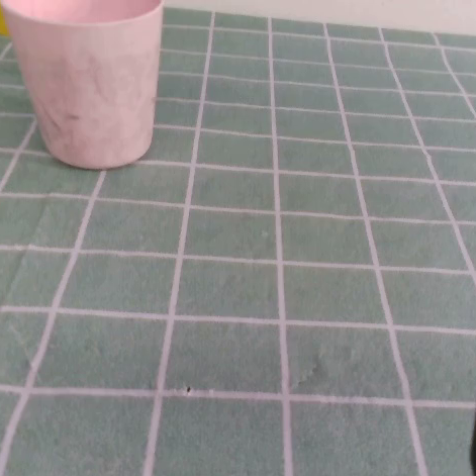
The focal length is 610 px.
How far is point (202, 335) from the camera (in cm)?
25.9
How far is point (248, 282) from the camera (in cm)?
28.7
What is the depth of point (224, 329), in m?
0.26
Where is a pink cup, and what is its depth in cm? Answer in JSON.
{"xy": [88, 53], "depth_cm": 28.6}
